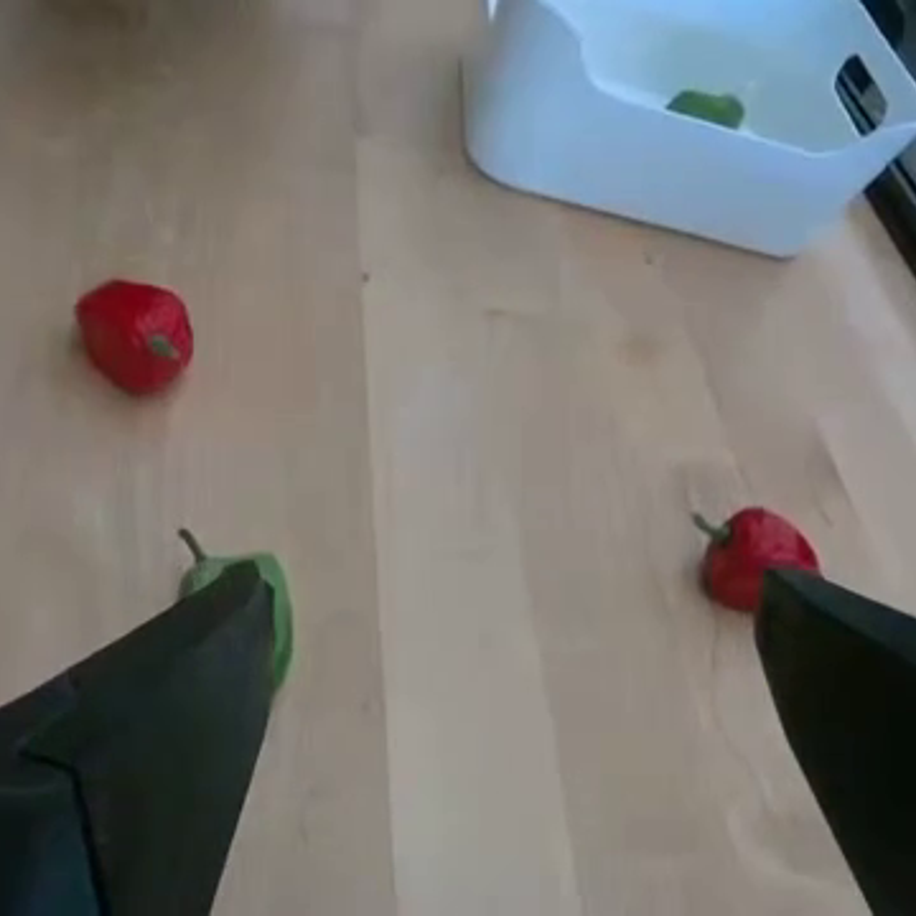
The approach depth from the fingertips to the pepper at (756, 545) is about 0.133 m.
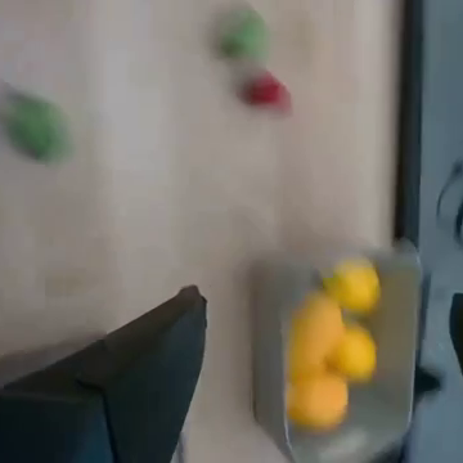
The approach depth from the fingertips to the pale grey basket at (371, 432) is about 0.218 m.
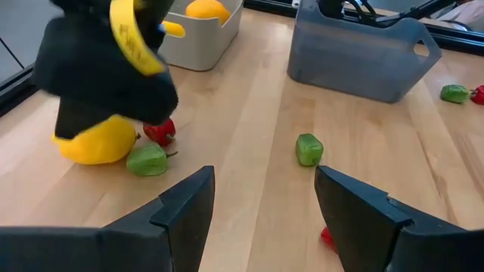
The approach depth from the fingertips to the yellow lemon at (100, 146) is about 0.108 m.
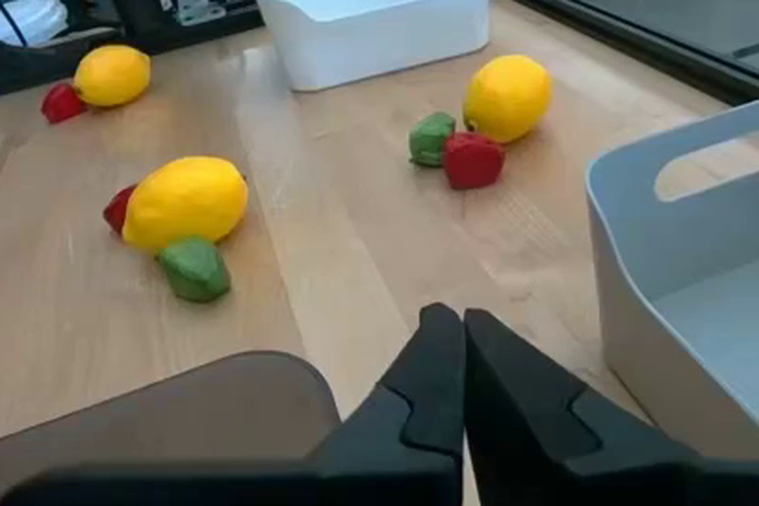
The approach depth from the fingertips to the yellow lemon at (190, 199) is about 0.212 m.
